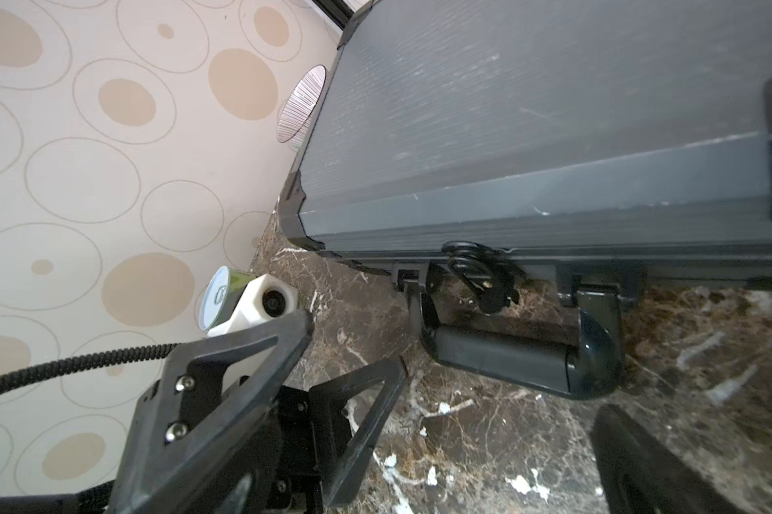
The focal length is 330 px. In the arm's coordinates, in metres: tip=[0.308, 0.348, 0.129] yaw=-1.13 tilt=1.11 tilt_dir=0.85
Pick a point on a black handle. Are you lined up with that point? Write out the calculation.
Black handle: pixel (579, 371)
Going straight down, the gripper lands at: (574, 427)
Gap right in the image ≈ 0.015 m
Gap up in the image ≈ 0.022 m
Image right, in the arm's axes = (cos(yaw), sin(yaw)) = (cos(-1.13), sin(-1.13)) = (0.427, -0.904)
Image up, in the arm's axes = (-sin(yaw), cos(yaw)) = (0.904, 0.427)
Move = gap right · image right + gap up · image up = 0.015 · (0.427, -0.904) + 0.022 · (0.904, 0.427) = (0.026, -0.004) m
Target = tip + move = (0.308, 0.348) + (0.026, -0.004) = (0.334, 0.344) m
Length of the move = √(0.026² + (-0.004)²) = 0.026 m
Lined up (within 0.02 m)? 0.026 ≥ 0.02, so no
